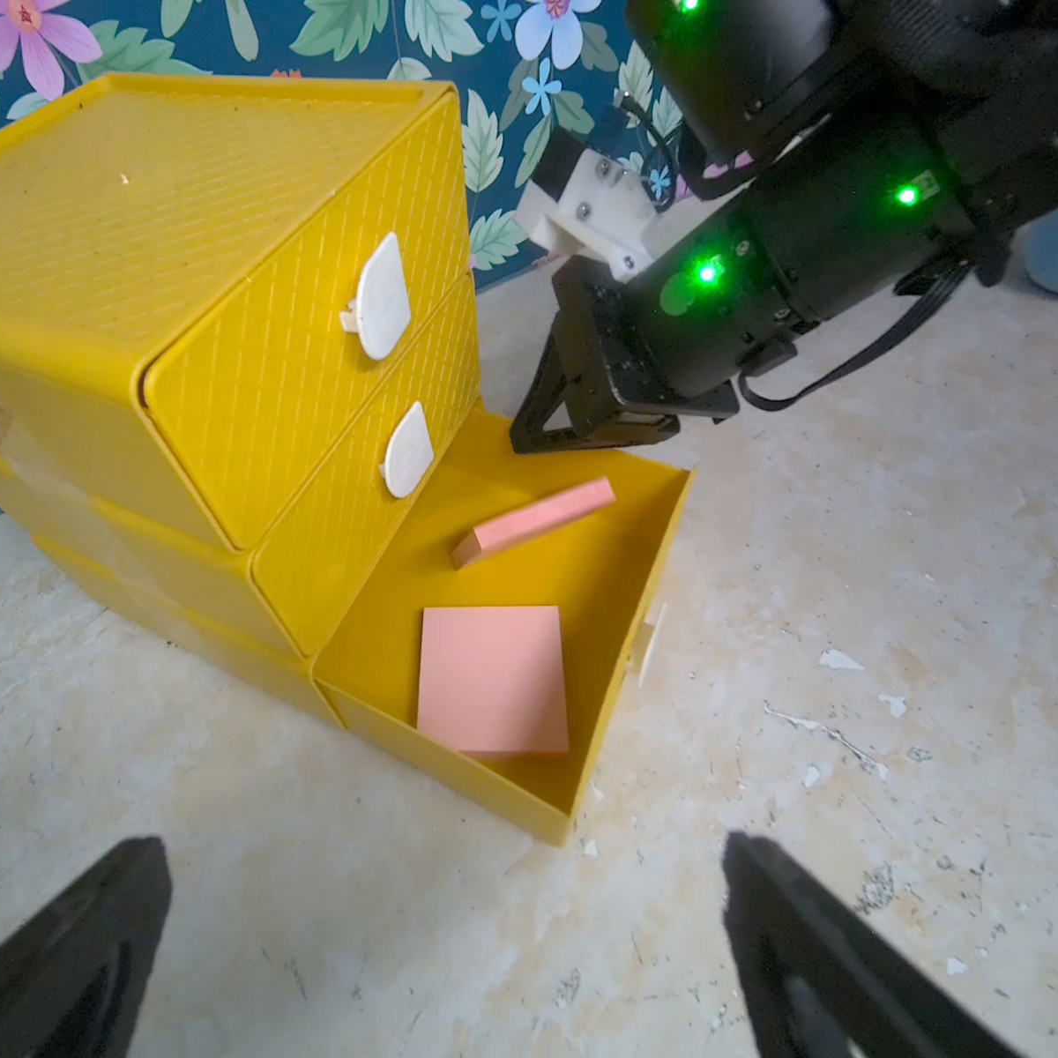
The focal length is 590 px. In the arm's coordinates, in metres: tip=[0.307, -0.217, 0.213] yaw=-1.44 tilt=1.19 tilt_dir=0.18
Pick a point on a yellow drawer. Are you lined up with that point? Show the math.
Yellow drawer: at (110, 210)
Where the gripper would land, going straight down: (512, 1000)
Gap right in the picture ≈ -0.118 m
Gap up in the picture ≈ 0.193 m
Picture right, in the arm's axes = (cos(yaw), sin(yaw)) = (cos(-1.44), sin(-1.44)) = (0.130, -0.991)
Picture up, in the arm's axes = (-sin(yaw), cos(yaw)) = (0.991, 0.130)
Move = gap right × picture right + gap up × picture up = -0.118 × (0.130, -0.991) + 0.193 × (0.991, 0.130) = (0.176, 0.142) m
Target = tip + move = (0.307, -0.217) + (0.176, 0.142) = (0.483, -0.075) m
Distance to move = √(0.176² + 0.142²) = 0.226 m
Lined up (within 0.02 m)? 0.226 ≥ 0.02, so no
